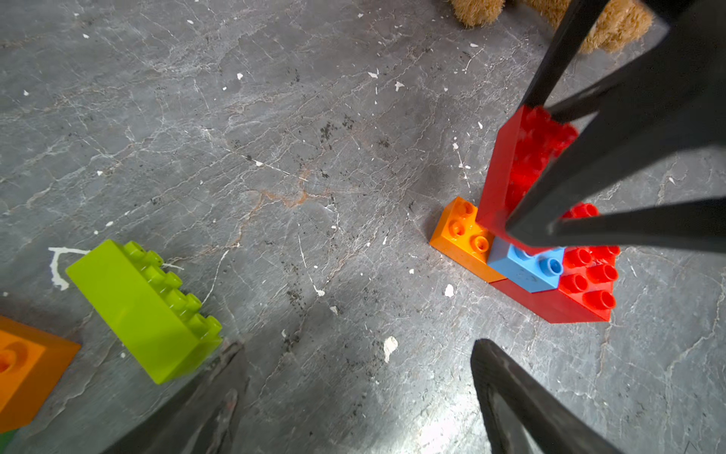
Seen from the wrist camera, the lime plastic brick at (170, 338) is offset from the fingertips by 0.08 meters to the left.
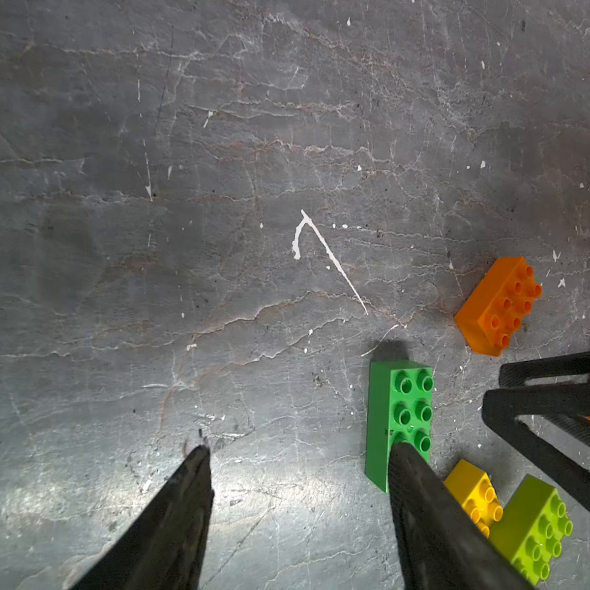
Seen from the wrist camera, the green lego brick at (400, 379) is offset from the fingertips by 0.05 meters to the right.
